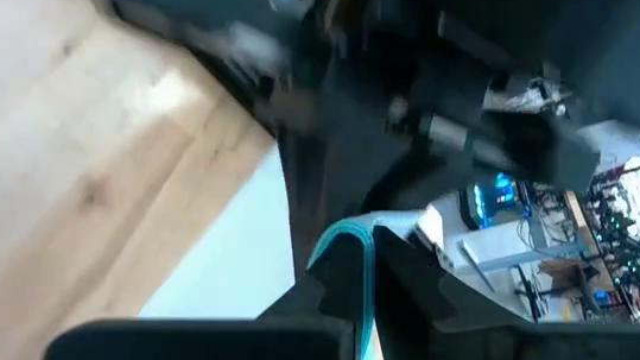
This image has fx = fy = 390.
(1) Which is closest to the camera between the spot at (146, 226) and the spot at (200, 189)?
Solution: the spot at (146, 226)
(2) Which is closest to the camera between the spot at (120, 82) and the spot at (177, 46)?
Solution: the spot at (120, 82)
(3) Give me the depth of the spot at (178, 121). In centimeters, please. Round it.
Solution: 28 cm
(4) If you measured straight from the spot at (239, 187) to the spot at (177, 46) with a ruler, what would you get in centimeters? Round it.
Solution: 12 cm
